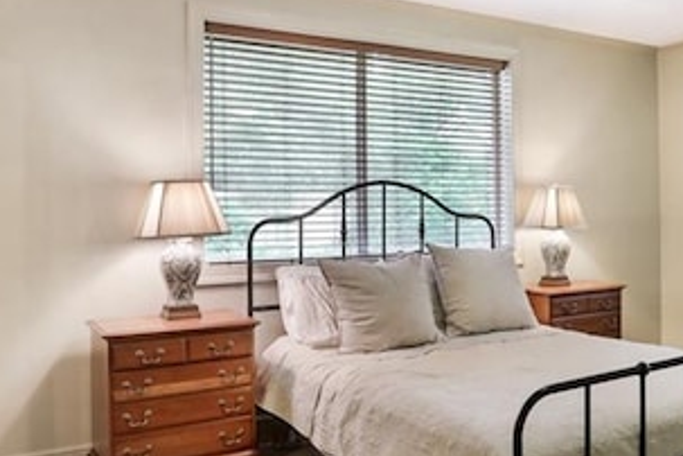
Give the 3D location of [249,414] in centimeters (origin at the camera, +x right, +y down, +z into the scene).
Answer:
(-40, 84, 356)

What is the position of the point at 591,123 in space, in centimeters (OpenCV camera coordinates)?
(179, -75, 523)

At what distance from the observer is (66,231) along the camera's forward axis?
12.2 feet

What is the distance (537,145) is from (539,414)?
2922 millimetres

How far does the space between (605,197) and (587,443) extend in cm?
337

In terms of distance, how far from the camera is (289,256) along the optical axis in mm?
4234

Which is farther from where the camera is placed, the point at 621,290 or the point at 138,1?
the point at 621,290

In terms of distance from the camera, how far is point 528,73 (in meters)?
4.96

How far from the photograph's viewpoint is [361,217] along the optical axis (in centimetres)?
442

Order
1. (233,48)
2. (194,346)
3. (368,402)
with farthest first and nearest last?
(233,48) → (194,346) → (368,402)

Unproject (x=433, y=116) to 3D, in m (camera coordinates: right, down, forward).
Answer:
(0.58, -0.69, 4.67)

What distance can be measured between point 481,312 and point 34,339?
6.81 feet

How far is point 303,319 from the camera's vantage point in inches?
147

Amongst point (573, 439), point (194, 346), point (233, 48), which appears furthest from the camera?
point (233, 48)

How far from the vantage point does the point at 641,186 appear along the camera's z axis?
5.49 metres

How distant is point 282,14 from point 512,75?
161cm

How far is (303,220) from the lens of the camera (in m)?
4.24

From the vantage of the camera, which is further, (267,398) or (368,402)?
(267,398)

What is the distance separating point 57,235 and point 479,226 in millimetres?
2427

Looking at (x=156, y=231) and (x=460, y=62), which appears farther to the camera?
(x=460, y=62)

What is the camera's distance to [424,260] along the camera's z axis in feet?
13.1

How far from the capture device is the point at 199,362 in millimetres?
3456

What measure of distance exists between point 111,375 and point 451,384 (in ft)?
4.67
